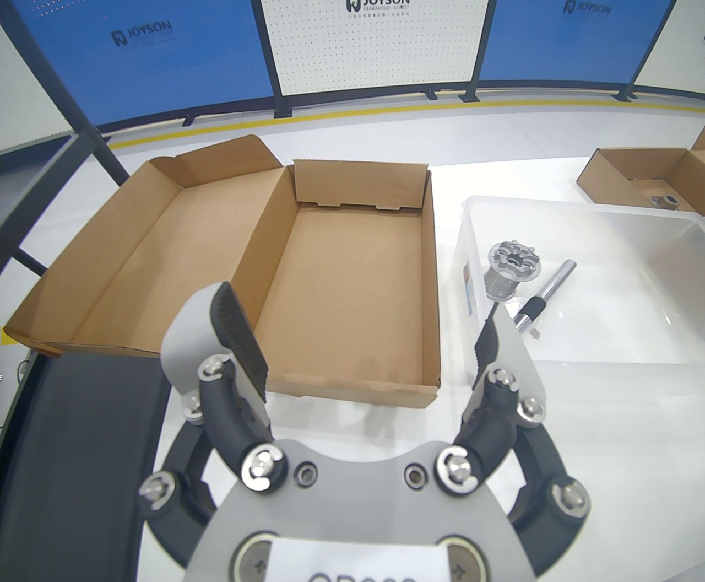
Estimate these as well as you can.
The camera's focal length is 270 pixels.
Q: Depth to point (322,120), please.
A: The depth is 162.2cm.
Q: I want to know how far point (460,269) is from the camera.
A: Looks like 33.3cm.
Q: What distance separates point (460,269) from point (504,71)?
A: About 212.9cm apart.
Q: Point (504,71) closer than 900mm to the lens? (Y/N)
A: N
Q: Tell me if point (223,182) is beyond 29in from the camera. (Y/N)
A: N
